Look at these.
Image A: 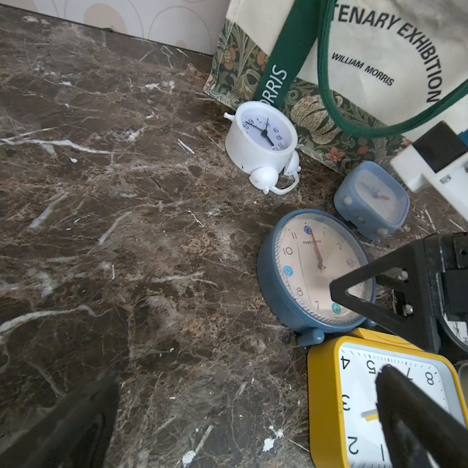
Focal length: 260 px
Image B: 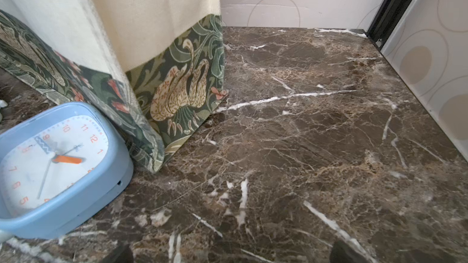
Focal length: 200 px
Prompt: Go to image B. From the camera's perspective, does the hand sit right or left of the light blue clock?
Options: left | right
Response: right

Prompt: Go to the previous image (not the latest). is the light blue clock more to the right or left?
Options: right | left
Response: right

